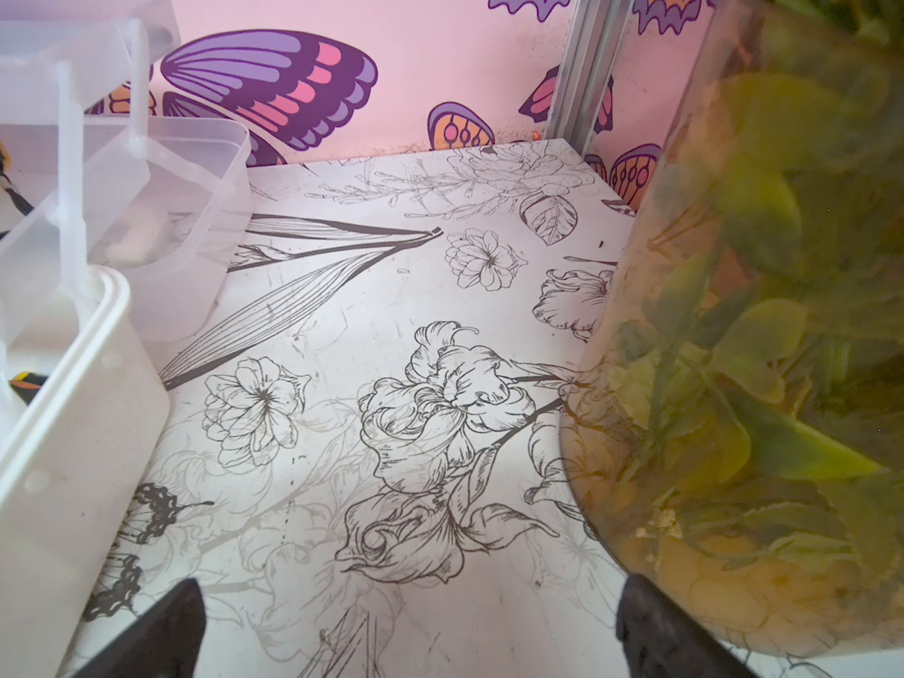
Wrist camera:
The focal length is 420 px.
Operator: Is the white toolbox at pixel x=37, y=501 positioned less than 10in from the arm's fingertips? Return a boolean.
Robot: True
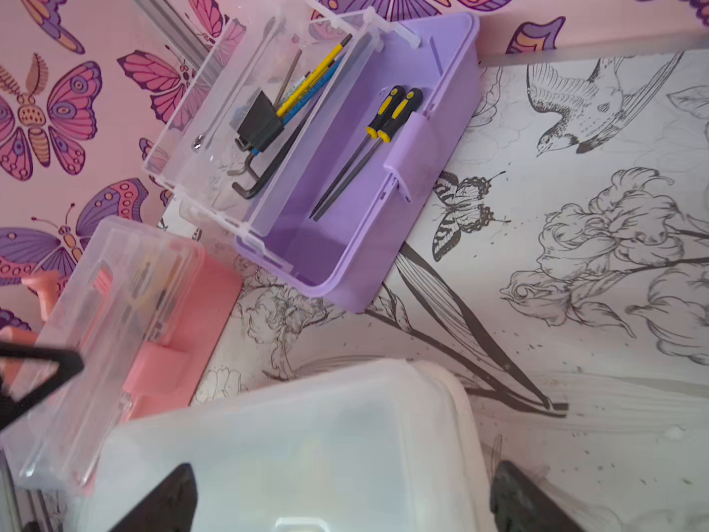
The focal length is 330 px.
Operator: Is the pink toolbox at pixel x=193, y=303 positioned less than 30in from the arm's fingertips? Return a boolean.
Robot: True
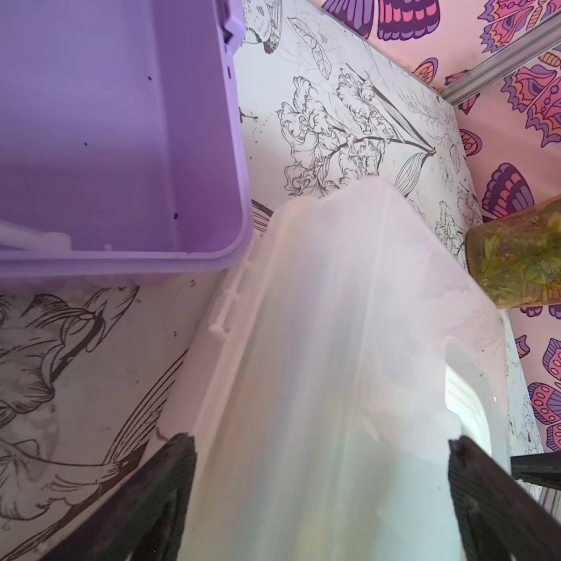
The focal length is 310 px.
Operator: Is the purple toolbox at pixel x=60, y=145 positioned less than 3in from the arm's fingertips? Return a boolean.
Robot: False
